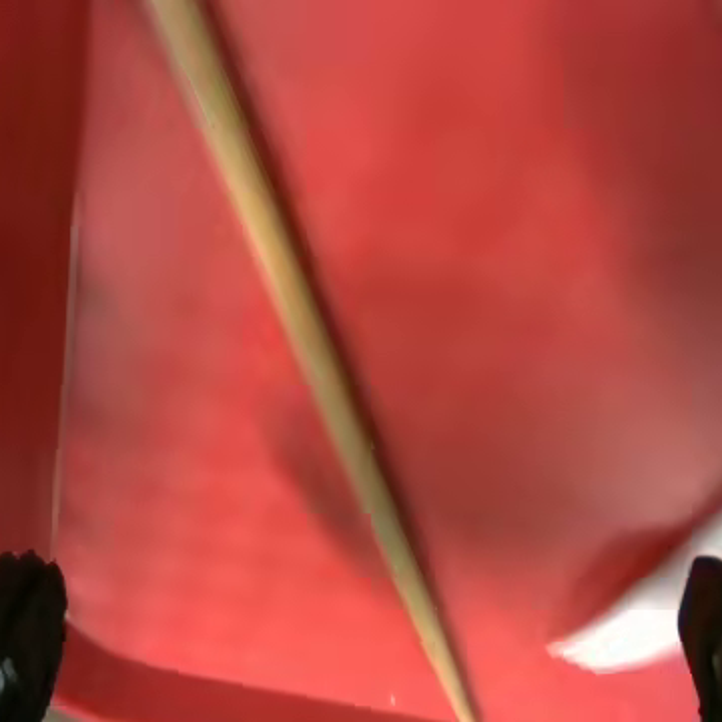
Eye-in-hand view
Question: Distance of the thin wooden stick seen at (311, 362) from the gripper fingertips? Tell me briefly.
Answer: Something like 5.9 cm.

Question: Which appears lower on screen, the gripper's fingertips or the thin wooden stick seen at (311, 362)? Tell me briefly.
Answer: In the 2D image, the gripper's fingertips appear lower than the thin wooden stick seen at (311, 362).

